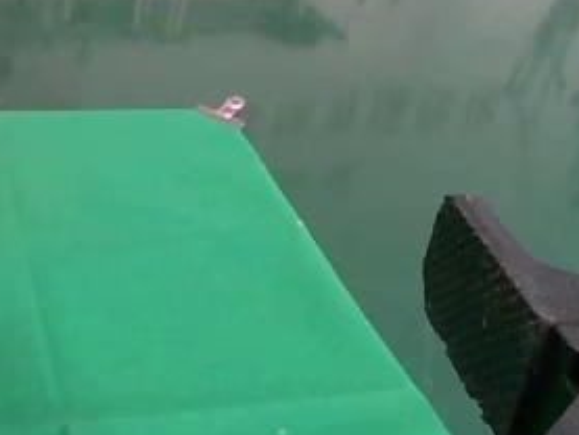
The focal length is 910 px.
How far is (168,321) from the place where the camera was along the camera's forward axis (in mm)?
888

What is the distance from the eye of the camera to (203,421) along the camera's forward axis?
79.3 cm

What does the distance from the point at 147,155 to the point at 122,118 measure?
3.80 inches

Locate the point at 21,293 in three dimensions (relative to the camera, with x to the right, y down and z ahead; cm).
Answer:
(-26.5, 7.7, 88.2)

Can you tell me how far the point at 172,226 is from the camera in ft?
3.309

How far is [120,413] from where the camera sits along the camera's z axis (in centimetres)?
78.4

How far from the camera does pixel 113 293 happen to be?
905 millimetres

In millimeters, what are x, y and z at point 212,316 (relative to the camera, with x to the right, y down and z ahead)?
(-78, 96, 902)

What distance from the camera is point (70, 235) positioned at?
3.177 ft

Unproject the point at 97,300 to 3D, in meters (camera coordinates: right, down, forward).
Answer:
(-0.191, 0.082, 0.893)

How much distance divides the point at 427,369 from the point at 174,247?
0.940 metres

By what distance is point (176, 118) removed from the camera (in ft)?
3.934

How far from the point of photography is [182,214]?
1.030m

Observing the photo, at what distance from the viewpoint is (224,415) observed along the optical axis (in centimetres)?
80.3
